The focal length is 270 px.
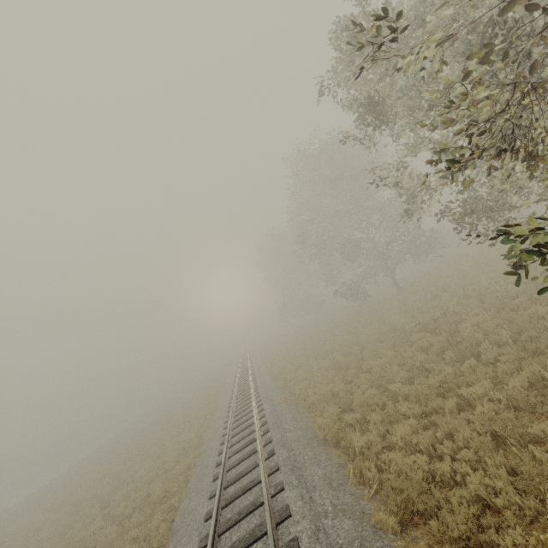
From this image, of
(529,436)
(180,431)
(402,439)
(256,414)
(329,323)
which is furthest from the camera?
(329,323)

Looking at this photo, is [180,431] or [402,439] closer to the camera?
[402,439]

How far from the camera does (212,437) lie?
15516mm

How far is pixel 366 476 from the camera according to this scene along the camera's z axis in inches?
254

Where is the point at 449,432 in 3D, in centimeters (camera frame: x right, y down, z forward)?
(432, 390, 672)

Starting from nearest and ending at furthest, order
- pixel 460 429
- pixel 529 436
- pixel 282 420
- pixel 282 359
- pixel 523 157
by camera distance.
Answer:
pixel 523 157
pixel 529 436
pixel 460 429
pixel 282 420
pixel 282 359

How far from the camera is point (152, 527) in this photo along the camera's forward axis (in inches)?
379

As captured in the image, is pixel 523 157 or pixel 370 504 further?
pixel 370 504

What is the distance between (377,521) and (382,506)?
0.77m

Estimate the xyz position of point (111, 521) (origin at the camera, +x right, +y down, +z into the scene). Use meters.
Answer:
(-7.37, 11.27, 12.45)

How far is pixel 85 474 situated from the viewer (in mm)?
26656

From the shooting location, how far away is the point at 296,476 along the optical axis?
301 inches

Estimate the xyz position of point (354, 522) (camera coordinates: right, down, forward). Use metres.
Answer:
(1.57, 4.87, 5.37)

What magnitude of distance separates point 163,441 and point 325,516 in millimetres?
20856

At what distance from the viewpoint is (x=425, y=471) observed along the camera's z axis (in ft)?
19.4

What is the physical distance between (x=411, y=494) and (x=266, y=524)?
11.1 ft

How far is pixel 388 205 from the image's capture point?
2386 cm

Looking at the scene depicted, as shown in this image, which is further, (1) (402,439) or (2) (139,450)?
(2) (139,450)

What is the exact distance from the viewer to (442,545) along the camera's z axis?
434 centimetres

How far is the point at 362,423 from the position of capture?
9.06 meters

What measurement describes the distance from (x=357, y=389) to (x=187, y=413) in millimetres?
21766
